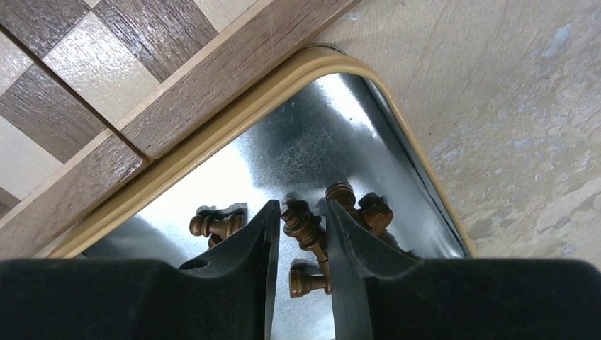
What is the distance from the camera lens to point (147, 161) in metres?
0.13

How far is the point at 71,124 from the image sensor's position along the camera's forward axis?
121mm

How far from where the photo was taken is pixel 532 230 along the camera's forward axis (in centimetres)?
20.4

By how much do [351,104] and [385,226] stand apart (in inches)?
2.73

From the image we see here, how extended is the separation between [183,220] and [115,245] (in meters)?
0.04

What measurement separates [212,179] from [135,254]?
0.236 ft

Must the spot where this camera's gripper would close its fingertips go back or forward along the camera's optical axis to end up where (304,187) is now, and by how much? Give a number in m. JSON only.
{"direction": "forward", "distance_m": 0.019}

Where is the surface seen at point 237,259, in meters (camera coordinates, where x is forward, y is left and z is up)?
(0.077, 0.017, -0.021)

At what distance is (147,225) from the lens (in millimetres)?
172

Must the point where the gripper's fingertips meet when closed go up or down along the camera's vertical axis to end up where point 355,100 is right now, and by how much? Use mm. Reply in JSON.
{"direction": "up", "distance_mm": 51}

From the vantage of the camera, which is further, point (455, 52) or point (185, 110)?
point (455, 52)

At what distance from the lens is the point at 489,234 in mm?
203

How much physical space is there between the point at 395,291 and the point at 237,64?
0.329ft

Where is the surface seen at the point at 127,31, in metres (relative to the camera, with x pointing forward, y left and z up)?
(0.108, 0.063, 0.051)

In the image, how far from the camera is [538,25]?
14.3 cm

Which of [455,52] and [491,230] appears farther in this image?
[491,230]

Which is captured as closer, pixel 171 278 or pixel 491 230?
pixel 171 278

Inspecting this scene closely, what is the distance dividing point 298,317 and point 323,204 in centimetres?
9.9

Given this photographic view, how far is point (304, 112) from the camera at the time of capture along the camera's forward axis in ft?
0.49

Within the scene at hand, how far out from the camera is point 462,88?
15.4 centimetres

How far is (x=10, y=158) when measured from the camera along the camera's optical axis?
125 mm

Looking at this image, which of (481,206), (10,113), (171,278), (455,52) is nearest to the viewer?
(171,278)

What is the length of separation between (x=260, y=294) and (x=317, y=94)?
0.09m

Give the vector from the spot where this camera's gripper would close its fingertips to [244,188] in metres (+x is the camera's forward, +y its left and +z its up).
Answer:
(0.017, 0.032, 0.008)

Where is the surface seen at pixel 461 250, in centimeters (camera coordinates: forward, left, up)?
(19.9, -10.1, -4.9)

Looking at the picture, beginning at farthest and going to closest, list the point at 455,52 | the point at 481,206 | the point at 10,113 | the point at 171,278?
the point at 481,206 → the point at 455,52 → the point at 10,113 → the point at 171,278

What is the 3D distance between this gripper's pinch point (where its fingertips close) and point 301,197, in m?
0.02
